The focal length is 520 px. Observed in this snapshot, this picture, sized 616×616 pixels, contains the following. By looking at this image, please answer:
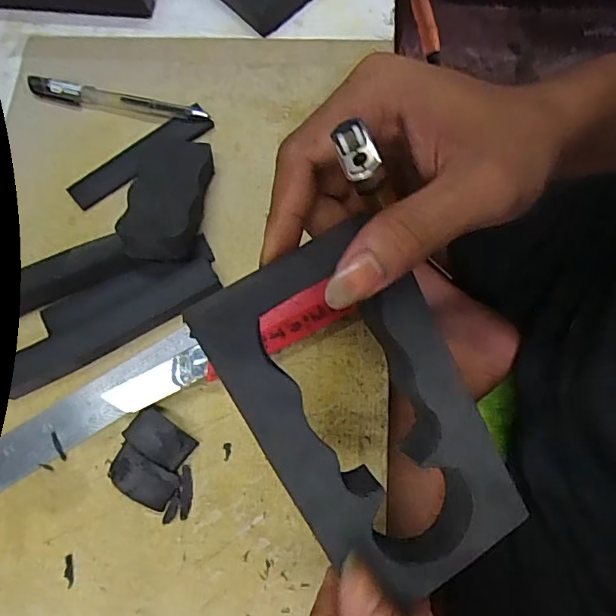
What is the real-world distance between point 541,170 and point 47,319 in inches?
11.43

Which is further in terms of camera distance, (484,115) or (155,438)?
(155,438)

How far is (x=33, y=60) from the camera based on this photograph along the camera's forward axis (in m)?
0.40

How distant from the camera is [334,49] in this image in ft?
1.28

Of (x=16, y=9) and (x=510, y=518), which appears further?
(x=16, y=9)

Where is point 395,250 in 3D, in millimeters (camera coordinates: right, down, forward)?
(29, -19, 172)

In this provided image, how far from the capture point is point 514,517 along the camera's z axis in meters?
0.21

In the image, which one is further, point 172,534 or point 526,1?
point 526,1

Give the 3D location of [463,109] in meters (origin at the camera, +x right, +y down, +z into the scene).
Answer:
(0.054, -0.069, 0.180)

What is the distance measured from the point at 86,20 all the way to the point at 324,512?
16.71 inches

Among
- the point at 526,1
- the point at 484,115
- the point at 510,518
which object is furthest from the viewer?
the point at 526,1

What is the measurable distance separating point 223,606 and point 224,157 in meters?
0.28

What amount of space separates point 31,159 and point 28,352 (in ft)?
0.49

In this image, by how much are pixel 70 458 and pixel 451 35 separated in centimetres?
135.8

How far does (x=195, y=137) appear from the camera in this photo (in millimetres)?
363

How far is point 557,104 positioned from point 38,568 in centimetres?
34.6

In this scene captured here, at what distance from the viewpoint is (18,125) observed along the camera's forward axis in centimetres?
38.1

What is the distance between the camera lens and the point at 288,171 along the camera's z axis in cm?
18.8

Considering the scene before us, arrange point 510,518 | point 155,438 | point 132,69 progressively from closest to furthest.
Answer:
point 510,518 < point 155,438 < point 132,69

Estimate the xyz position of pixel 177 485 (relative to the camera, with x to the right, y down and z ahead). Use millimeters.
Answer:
(-74, 100, 292)

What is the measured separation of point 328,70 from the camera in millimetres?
381

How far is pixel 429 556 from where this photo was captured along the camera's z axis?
0.21 m

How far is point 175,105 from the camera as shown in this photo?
1.207 ft
